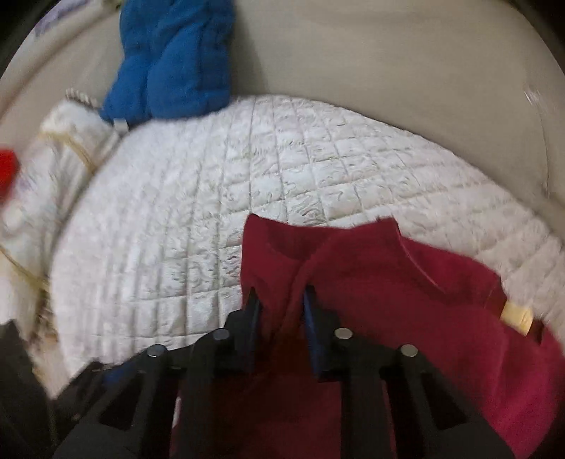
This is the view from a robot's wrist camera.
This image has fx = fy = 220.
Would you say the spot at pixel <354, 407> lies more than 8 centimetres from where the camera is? nope
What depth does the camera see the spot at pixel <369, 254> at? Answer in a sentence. In this image, the depth of the spot at pixel <369, 254> is roughly 12.7 centimetres.
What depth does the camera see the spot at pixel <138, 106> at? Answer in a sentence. As far as I can tell, the spot at pixel <138, 106> is 35.7 centimetres from the camera.
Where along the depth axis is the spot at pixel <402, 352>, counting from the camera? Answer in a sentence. The scene depth at the spot at pixel <402, 352> is 6.1 centimetres.
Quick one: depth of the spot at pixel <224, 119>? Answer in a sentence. The camera sees the spot at pixel <224, 119> at a depth of 27.3 centimetres.
